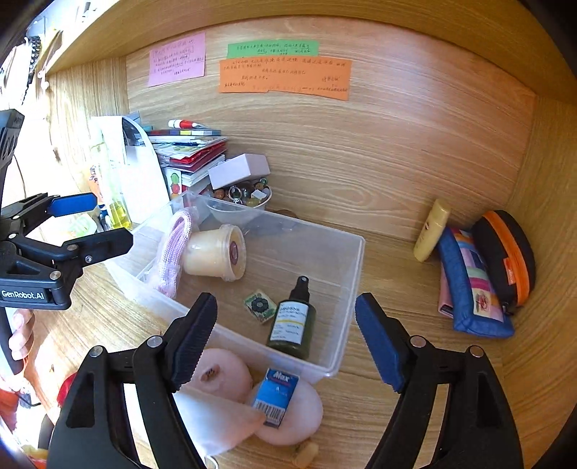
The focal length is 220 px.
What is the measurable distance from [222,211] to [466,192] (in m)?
0.386

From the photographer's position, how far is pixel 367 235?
14.56 inches

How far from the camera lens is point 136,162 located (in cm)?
27.8

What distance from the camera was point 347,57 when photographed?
0.221 metres

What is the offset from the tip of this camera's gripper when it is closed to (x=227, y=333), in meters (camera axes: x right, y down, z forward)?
(-0.044, 0.032, 0.019)

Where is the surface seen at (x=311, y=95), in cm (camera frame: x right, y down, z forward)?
(3.7, -20.9, 27.4)

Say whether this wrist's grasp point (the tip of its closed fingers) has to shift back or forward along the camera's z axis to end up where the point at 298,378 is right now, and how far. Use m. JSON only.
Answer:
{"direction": "forward", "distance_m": 0.028}

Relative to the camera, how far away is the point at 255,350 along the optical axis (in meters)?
0.145

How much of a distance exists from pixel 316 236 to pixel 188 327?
203 millimetres

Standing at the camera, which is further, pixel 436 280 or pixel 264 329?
pixel 436 280

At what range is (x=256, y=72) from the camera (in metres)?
0.269

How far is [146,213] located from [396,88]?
0.448 meters

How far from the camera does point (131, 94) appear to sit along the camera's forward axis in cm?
32.7

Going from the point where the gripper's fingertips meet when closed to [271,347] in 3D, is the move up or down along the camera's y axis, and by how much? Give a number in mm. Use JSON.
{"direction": "down", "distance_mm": 58}

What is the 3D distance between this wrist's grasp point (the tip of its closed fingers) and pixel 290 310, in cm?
7.9

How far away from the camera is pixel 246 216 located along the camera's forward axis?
0.940 feet

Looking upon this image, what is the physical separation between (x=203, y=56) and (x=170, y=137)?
0.158 meters

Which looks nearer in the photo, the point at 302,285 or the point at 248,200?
the point at 302,285

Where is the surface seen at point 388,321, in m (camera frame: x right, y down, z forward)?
(0.043, 0.034, 0.081)

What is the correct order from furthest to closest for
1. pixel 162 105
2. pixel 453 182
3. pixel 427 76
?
pixel 162 105
pixel 453 182
pixel 427 76

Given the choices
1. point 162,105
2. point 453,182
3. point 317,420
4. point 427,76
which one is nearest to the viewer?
point 317,420

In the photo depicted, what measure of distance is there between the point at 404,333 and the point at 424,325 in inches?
8.50

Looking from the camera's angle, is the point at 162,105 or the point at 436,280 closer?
the point at 436,280

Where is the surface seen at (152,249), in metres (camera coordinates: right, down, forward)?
(-0.177, 0.013, 0.257)

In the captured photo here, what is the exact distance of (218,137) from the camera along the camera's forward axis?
31.5 centimetres

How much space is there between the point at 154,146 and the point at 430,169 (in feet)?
1.417

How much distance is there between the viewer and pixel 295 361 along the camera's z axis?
13.5 cm
